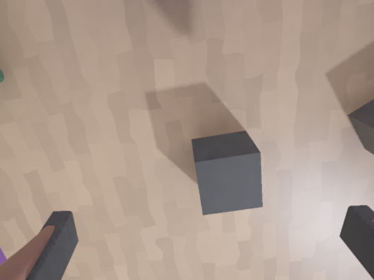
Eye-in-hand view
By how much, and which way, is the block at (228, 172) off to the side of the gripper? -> right 0.5 inches
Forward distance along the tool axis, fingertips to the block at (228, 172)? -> about 1.5 inches
